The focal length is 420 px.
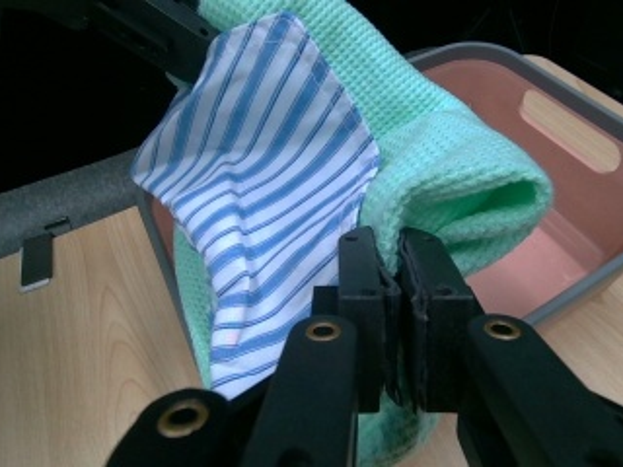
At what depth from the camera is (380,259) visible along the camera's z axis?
0.092m

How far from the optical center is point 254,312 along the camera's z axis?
10.6 cm

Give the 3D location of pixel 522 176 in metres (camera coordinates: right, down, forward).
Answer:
(0.048, -0.013, 0.092)

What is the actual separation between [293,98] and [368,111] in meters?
0.025

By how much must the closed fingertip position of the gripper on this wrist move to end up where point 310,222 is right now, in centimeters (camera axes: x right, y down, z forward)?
(-1.9, -0.9, 0.9)

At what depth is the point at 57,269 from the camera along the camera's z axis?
13.14 inches

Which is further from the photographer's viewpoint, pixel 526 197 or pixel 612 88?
pixel 612 88

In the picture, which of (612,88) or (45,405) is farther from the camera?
(612,88)

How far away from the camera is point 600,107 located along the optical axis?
0.804 ft

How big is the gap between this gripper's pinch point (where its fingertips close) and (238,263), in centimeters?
3.9

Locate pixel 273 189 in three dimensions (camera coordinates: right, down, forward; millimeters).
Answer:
(-12, -14, 136)

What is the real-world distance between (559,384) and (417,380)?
0.092ft

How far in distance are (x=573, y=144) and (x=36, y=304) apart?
0.393 m

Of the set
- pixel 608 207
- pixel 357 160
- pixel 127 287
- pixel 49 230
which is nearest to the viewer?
pixel 357 160

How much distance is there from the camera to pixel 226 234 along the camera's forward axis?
0.124 meters

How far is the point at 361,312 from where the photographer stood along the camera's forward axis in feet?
0.239

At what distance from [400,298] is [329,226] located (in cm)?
3.8

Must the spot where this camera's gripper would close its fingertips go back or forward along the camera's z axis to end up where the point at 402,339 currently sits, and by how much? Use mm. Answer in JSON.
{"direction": "back", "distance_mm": 28}

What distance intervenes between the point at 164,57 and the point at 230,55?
0.093 ft

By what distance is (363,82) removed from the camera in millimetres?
136

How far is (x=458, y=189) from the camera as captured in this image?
0.093 metres

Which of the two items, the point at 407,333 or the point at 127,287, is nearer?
the point at 407,333

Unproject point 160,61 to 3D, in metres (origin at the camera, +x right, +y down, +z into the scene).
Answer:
(-0.052, -0.060, 0.151)

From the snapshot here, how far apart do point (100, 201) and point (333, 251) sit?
3.621 feet

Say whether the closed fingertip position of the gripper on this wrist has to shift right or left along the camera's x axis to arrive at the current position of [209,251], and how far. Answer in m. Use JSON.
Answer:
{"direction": "left", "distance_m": 0.048}

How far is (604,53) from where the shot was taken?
3.947 feet

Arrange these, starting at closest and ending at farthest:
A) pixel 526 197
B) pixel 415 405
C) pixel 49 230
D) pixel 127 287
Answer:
pixel 415 405, pixel 526 197, pixel 127 287, pixel 49 230
